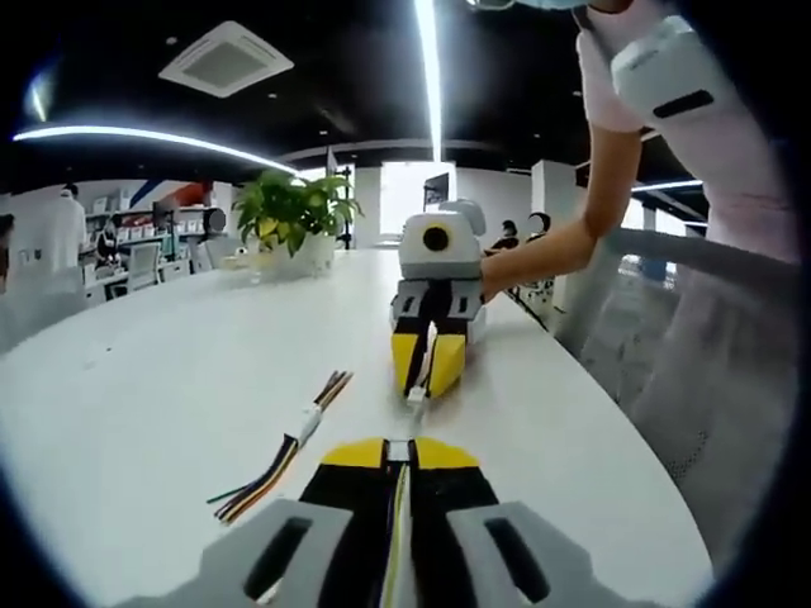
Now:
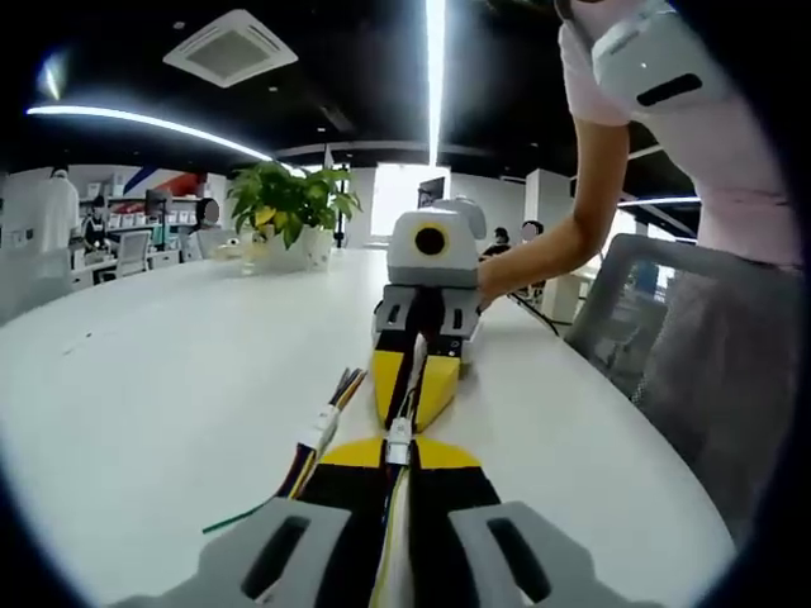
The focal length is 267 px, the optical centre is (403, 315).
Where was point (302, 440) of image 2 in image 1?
[288, 431]
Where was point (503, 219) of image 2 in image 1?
[511, 211]
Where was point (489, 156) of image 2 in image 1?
[494, 149]
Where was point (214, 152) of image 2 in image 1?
[218, 161]
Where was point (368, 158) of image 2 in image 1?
[372, 158]
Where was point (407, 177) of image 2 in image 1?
[413, 174]
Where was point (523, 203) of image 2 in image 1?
[530, 194]
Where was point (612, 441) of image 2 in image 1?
[587, 440]
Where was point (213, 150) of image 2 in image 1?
[217, 158]
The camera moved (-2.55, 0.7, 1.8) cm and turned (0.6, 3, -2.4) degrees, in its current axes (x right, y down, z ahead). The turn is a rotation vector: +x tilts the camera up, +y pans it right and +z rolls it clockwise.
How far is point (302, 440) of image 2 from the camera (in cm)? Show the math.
In image 1: (288, 431)
Lens distortion: too large to triangulate
Depth ≈ 11.7 cm
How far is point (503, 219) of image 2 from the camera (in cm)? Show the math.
In image 1: (511, 211)
Lens distortion: too large to triangulate
Depth ≈ 512.7 cm
